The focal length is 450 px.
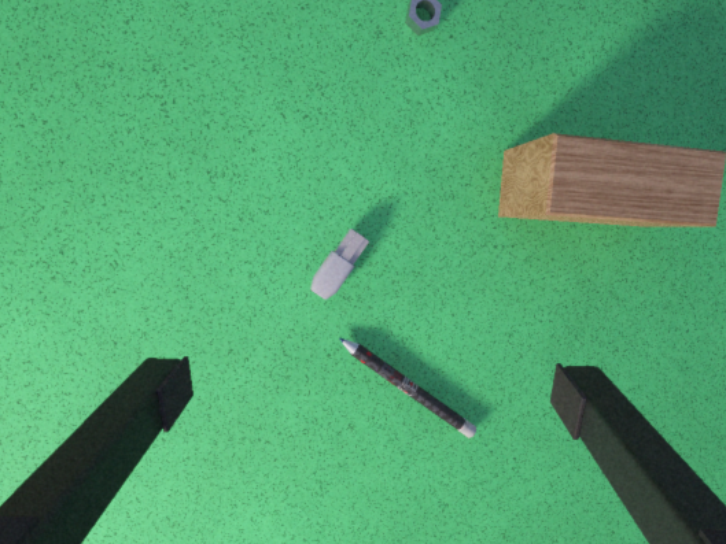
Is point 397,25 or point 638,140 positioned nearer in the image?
point 397,25

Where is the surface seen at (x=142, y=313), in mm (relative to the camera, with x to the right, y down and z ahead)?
(-114, 21, 233)

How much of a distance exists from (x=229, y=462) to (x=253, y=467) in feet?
0.04

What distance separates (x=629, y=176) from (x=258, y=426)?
9.02 inches

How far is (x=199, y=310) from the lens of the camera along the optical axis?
0.779ft

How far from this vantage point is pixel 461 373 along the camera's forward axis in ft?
0.86

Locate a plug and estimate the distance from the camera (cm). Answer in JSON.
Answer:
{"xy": [338, 265], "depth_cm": 23.3}

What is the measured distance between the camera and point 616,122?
26.1 centimetres

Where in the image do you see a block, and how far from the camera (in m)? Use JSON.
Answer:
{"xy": [611, 182], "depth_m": 0.208}

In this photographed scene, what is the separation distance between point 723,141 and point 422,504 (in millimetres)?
291

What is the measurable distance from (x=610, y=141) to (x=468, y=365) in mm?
139

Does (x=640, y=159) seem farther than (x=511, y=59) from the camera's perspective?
No

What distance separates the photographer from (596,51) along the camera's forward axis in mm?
254

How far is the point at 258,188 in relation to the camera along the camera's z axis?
0.23m

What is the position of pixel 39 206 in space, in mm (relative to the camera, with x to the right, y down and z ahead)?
(-157, -32, 221)

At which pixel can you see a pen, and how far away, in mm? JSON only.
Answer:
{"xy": [409, 388], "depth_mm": 251}

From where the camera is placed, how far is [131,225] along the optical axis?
8.99 inches

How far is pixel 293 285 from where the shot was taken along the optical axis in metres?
0.24

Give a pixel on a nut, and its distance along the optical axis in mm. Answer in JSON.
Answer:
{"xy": [430, 7], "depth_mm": 234}

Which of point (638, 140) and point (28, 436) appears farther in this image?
point (638, 140)

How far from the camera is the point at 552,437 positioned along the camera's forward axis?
277 millimetres
